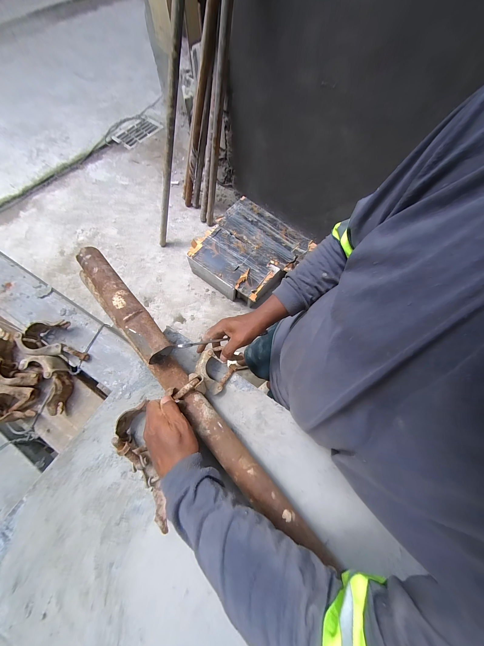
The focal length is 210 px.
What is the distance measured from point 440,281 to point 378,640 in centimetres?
28.5

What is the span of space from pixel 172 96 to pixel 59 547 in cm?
165.5

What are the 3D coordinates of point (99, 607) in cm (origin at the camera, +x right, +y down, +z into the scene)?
(-22.4, 45.0, 33.1)

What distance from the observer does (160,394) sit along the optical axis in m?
0.432

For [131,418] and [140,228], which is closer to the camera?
[131,418]

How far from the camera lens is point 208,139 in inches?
55.39

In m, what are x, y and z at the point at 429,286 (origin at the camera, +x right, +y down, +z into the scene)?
(0.154, -0.030, 0.172)

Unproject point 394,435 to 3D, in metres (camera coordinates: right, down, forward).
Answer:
(0.140, 0.103, 0.192)

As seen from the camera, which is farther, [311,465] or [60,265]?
[60,265]

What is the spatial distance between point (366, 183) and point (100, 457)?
1.661m

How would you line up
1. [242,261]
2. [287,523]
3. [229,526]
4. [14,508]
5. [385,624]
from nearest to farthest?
[385,624], [229,526], [287,523], [14,508], [242,261]

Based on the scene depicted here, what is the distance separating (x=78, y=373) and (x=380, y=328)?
0.566 m

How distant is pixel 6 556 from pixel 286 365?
1.888 feet

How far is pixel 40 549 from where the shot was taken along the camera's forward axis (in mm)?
356

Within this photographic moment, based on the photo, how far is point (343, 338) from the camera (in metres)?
0.251

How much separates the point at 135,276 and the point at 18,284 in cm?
107.2

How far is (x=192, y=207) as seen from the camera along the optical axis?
5.819 feet

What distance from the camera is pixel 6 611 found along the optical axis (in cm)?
32.8

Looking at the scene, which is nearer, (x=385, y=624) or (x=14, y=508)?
(x=385, y=624)

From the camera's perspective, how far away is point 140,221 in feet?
5.636

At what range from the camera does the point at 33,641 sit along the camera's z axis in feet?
1.043

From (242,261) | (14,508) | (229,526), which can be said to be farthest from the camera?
(242,261)

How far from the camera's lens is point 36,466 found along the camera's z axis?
407 mm
